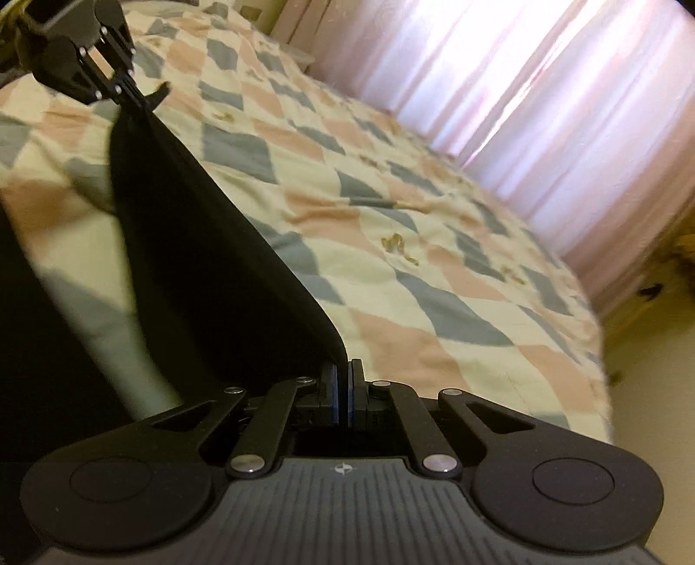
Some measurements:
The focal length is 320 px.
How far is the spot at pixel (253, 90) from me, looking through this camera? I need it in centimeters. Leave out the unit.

70.1

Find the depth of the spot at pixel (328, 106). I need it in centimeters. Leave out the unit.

83.0

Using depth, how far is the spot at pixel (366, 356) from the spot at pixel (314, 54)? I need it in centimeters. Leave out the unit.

193.8

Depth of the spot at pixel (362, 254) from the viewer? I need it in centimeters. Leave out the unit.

44.7

